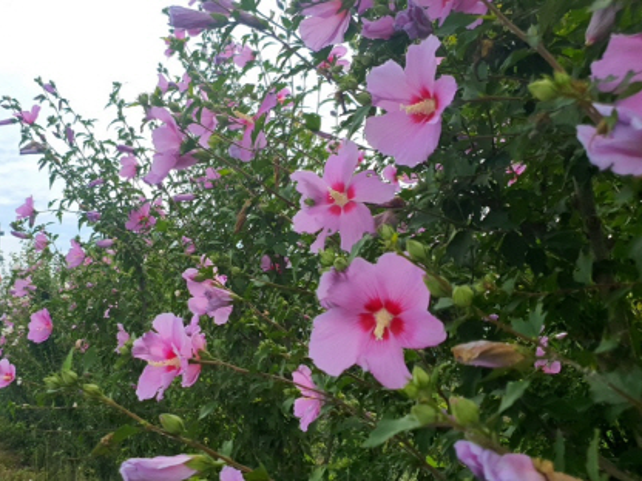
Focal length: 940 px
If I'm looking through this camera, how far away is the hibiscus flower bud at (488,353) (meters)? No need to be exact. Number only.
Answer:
0.66
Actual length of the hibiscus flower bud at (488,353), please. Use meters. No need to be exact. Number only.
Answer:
0.05
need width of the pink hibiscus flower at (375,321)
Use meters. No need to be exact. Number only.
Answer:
0.10
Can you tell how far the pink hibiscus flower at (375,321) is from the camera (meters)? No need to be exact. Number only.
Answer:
0.69
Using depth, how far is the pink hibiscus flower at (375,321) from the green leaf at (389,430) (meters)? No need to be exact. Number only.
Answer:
0.08
